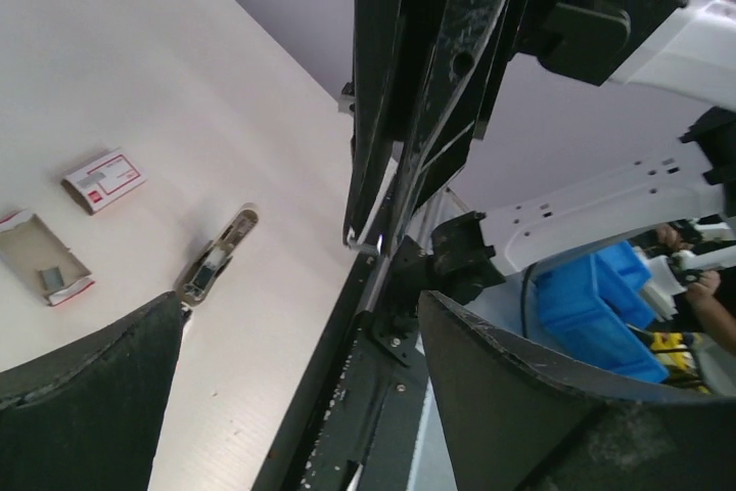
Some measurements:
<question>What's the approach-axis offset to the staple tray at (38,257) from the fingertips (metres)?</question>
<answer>0.134 metres</answer>
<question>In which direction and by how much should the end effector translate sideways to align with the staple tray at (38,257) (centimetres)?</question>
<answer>left 20.9 centimetres</answer>
